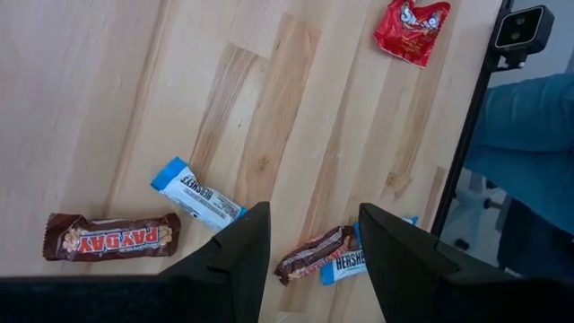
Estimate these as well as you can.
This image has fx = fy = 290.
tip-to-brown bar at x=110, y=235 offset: Left by 15.2 centimetres, down by 7.5 centimetres, forward by 9.8 centimetres.
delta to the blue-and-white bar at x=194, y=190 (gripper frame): Left by 9.2 centimetres, down by 5.1 centimetres, forward by 12.9 centimetres.
